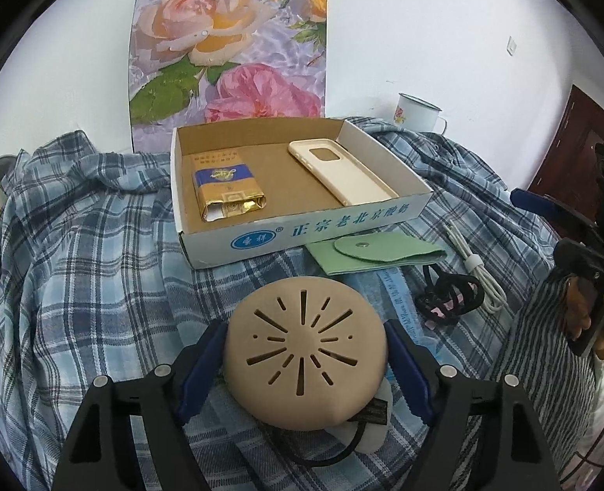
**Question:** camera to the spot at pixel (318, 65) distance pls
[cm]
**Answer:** 30.0 centimeters

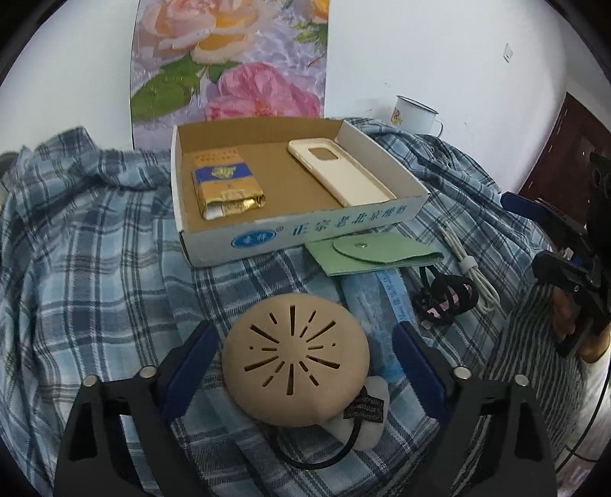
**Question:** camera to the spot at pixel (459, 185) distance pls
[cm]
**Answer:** 31.6 centimeters

